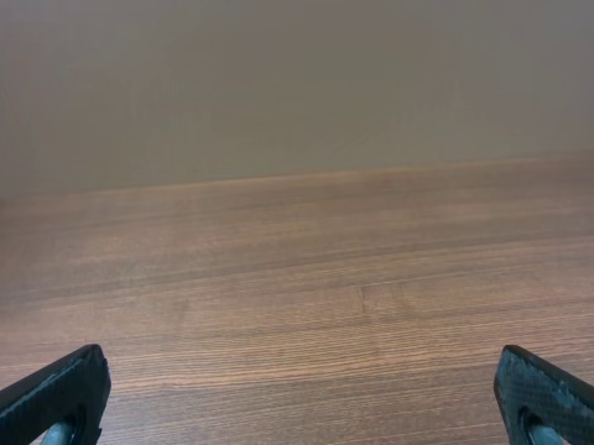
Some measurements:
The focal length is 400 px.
Tell me the distance from the viewpoint to the spot at (290,262).
Answer:
Maybe 420 millimetres.
Which is at less depth: the spot at (161,145) or the spot at (281,406)?
Answer:
The spot at (281,406) is the nearer one.
Which one is more in the foreground, the spot at (405,364) or the spot at (22,144)?
Answer:
I'd say the spot at (405,364).
Can you tell how far the spot at (162,288) is from the camera?
Answer:
398 millimetres, roughly.
